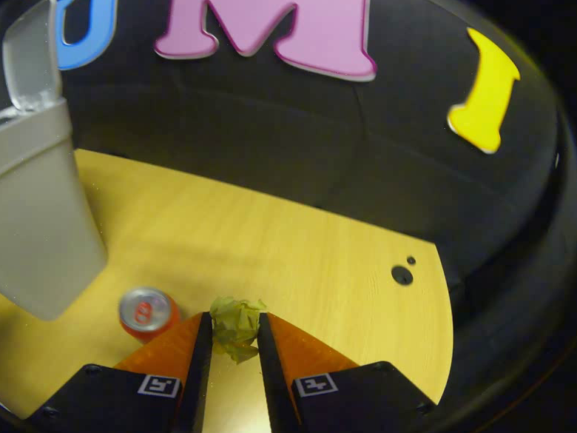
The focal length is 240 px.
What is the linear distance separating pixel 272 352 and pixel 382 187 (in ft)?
1.454

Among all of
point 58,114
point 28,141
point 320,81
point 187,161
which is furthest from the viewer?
point 187,161

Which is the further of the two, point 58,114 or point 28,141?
point 58,114

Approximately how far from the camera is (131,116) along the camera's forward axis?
41.7cm

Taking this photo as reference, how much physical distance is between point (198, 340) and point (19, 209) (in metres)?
0.216

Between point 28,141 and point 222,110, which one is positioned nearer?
point 28,141

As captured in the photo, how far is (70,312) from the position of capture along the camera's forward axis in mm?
204

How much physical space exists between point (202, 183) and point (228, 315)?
1.582 feet

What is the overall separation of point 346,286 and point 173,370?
1.206 ft

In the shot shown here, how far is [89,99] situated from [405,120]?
67.4 cm

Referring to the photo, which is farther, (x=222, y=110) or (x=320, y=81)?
(x=222, y=110)

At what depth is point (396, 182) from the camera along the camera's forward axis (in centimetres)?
44.9

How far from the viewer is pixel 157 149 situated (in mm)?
488

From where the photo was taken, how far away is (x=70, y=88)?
291mm

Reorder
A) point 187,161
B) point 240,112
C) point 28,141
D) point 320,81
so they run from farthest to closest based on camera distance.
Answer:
point 187,161
point 240,112
point 320,81
point 28,141

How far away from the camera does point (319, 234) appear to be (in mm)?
494

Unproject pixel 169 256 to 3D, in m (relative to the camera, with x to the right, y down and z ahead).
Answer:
(-0.194, 0.077, 0.350)

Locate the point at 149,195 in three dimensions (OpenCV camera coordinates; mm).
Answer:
(-313, -58, 473)

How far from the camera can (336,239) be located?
0.494m

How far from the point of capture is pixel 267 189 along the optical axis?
0.536 m

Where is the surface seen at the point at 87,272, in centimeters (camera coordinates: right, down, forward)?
(-28.4, 9.7, 24.3)

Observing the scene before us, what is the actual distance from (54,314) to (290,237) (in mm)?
442

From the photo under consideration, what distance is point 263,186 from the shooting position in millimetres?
533
